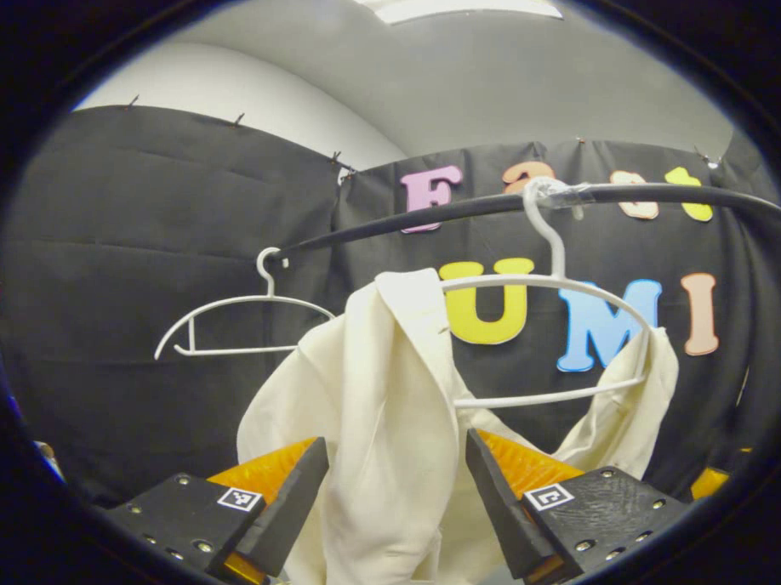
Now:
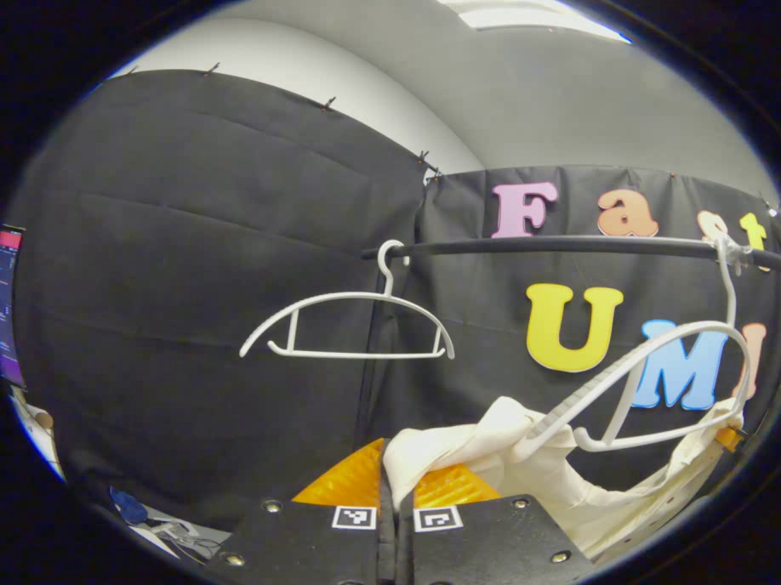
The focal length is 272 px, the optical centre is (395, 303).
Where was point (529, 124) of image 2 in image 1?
[445, 110]
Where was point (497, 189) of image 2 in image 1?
[404, 179]
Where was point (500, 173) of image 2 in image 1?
[407, 164]
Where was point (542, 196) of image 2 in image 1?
[446, 180]
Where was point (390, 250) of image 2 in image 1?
[268, 256]
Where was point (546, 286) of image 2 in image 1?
[457, 264]
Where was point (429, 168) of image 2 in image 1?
[342, 168]
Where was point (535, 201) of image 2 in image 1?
[440, 186]
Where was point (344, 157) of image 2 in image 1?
[254, 171]
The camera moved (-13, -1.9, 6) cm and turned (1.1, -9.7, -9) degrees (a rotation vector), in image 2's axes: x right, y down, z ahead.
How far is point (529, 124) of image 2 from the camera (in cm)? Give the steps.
In image 1: (445, 110)
Lens distortion: too large to triangulate
Estimated depth ≈ 166.1 cm
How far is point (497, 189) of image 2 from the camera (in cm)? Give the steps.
In image 1: (404, 179)
Lens distortion: too large to triangulate
Estimated depth ≈ 105.0 cm
